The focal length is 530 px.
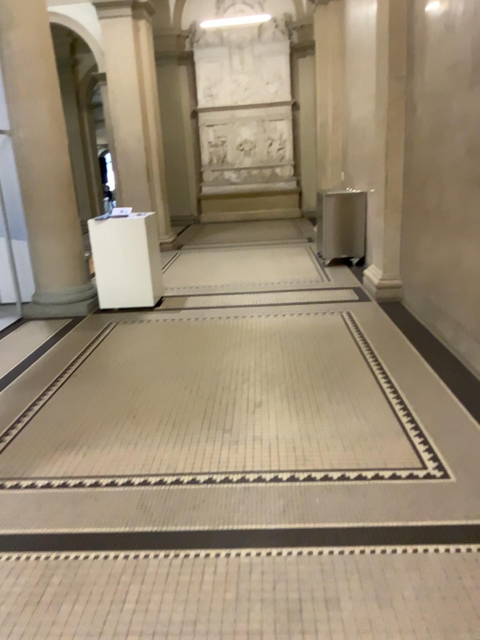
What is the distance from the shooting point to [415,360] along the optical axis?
12.8ft

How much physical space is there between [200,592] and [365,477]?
985mm

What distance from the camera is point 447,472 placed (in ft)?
8.25

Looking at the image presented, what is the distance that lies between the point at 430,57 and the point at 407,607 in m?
3.97

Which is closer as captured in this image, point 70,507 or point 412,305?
point 70,507

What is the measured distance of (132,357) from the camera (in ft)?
14.1

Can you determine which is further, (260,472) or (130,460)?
(130,460)

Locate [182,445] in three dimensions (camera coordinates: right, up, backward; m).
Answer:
(-0.31, -0.72, -2.90)

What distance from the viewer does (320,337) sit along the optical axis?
4.49 metres

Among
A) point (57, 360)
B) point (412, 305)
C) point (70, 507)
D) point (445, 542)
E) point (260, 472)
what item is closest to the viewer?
point (445, 542)

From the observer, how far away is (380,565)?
196 cm

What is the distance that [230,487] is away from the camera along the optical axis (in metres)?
2.49

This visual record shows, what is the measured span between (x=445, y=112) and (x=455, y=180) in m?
0.54

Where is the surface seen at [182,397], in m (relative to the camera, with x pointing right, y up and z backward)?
(-0.37, -0.56, -3.51)

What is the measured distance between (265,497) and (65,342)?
298 centimetres

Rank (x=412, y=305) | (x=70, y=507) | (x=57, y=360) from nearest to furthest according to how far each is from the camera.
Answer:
1. (x=70, y=507)
2. (x=57, y=360)
3. (x=412, y=305)

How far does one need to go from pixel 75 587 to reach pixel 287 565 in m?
0.79

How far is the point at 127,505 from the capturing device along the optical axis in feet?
7.89

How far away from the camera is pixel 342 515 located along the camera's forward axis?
225 cm

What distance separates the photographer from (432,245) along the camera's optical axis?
14.2 ft

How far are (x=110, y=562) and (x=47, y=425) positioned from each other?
1368 millimetres

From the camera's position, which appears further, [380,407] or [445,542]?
[380,407]

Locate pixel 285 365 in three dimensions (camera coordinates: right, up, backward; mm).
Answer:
(344, -389, -3957)
